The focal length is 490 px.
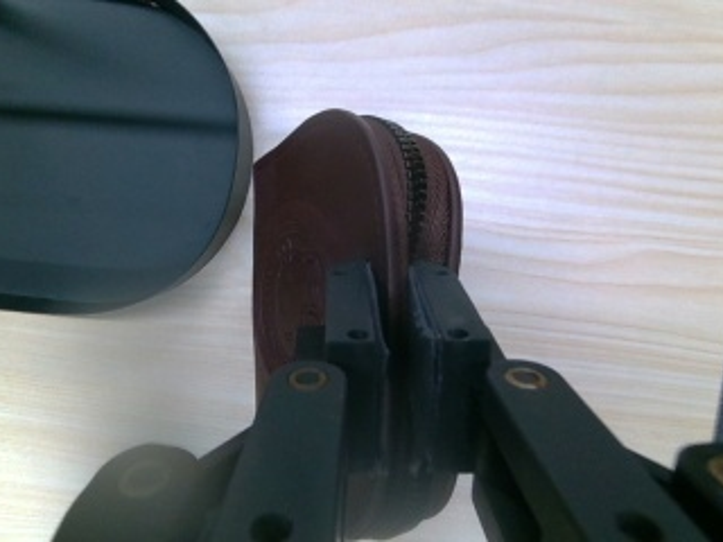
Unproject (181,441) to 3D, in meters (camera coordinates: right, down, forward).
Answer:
(-0.091, 0.086, 0.244)

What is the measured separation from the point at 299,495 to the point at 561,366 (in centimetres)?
22.5

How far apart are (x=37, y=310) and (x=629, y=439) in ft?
0.983

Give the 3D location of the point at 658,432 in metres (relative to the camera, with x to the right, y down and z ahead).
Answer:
(0.149, 0.081, 0.252)

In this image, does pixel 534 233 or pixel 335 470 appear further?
pixel 534 233

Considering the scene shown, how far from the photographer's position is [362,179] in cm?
12.0

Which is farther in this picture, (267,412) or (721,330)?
(721,330)

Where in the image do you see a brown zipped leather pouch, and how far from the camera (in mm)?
(362, 193), 120 mm

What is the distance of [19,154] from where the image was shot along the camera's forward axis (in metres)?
0.231

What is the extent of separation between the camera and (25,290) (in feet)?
0.774

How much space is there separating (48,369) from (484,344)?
243mm

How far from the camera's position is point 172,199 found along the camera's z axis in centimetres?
23.5

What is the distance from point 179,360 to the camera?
0.241 metres

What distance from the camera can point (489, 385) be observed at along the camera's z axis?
0.073 meters

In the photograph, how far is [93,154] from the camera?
0.232m

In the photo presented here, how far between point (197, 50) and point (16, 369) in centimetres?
18.2

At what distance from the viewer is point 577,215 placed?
0.796 ft

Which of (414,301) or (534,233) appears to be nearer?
(414,301)
